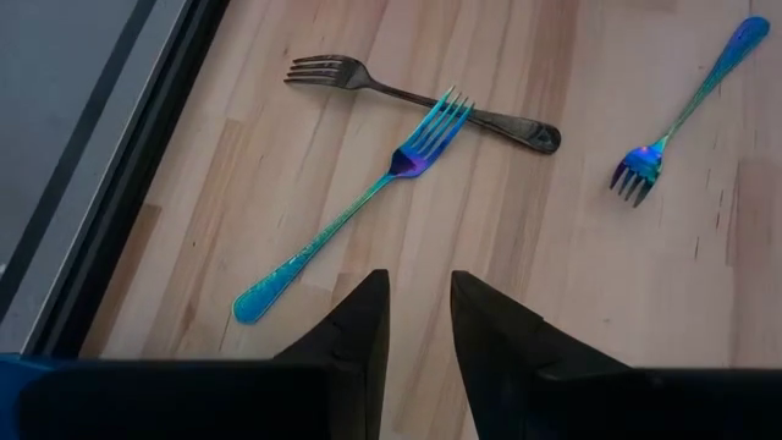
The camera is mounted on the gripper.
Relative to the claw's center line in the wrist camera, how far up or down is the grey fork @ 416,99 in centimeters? 4.3 up
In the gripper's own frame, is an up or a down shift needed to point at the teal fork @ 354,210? down
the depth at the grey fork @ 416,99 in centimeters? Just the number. 27.9
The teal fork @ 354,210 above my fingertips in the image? yes
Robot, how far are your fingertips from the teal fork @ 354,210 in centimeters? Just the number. 16.2
